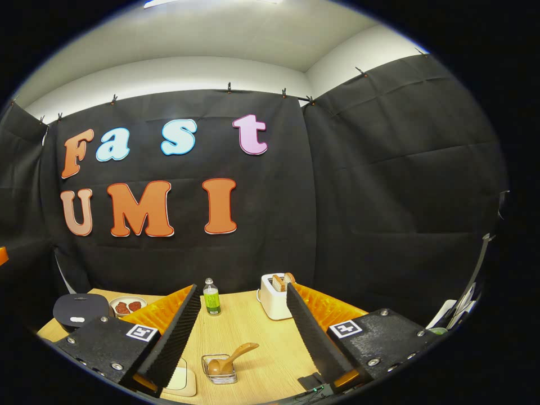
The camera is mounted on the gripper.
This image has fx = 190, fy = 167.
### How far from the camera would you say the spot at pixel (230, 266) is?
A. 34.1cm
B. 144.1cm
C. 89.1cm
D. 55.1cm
C.

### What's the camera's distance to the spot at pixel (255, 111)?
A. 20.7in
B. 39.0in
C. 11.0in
B.

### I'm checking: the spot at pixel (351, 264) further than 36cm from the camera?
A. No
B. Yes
B.

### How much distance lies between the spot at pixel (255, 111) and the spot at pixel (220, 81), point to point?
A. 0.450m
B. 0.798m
A.

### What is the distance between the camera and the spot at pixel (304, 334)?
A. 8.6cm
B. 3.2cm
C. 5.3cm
A.

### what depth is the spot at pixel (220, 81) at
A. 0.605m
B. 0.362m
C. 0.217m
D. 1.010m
D.

